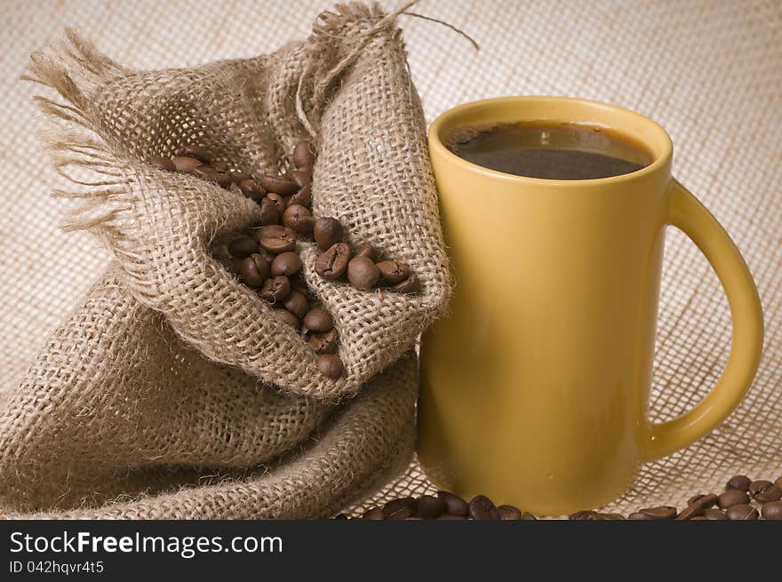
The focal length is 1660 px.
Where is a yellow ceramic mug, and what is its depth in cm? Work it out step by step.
Pixel: (563, 321)
Opposite edges: (542, 513), (585, 100)
Span in the image = sqrt((585 - 542)^2 + (513 - 100)^2) = 415 px
Real span ≈ 14.0 cm
Depth = focal length * real span / span in the image = 1660 * 14.0 / 415 = 56.0 cm
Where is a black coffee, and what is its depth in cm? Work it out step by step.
Pixel: (552, 150)
Opposite edges: (449, 145), (651, 157)
Span in the image = sqrt((651 - 449)^2 + (157 - 145)^2) = 202 px
Real span ≈ 6.9 cm
Depth = focal length * real span / span in the image = 1660 * 6.9 / 202 = 56.7 cm
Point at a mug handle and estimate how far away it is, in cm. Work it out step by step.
Pixel: (740, 317)
Opposite edges: (708, 432), (711, 213)
Span in the image = sqrt((711 - 708)^2 + (432 - 213)^2) = 219 px
Real span ≈ 7.5 cm
Depth = focal length * real span / span in the image = 1660 * 7.5 / 219 = 56.8 cm
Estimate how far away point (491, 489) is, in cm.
58.5
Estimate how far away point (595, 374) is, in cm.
56.0
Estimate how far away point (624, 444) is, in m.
0.583
